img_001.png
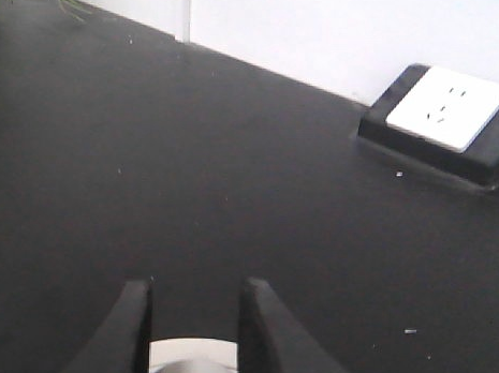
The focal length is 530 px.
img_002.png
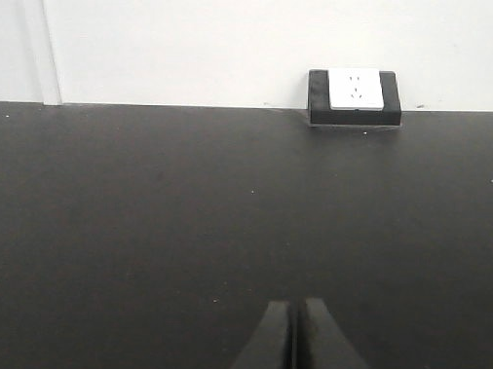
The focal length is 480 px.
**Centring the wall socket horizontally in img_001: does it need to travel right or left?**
Left

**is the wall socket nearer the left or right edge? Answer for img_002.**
Right

